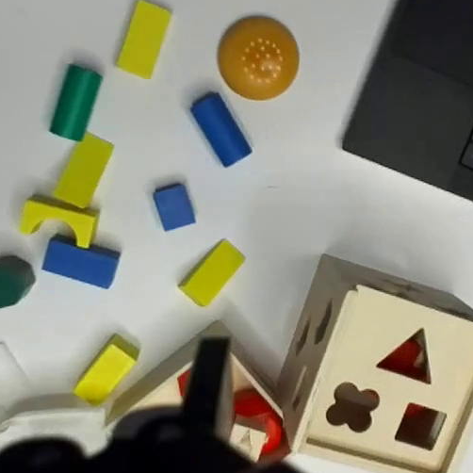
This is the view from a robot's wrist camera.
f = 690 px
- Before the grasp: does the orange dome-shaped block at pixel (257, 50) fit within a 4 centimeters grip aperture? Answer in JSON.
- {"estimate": false}
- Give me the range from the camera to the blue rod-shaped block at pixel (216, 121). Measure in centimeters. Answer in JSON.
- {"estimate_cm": 60.0}
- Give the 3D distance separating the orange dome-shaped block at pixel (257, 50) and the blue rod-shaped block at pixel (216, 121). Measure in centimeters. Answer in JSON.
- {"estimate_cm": 7.1}
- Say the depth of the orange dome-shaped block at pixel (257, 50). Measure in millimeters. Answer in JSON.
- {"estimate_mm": 601}
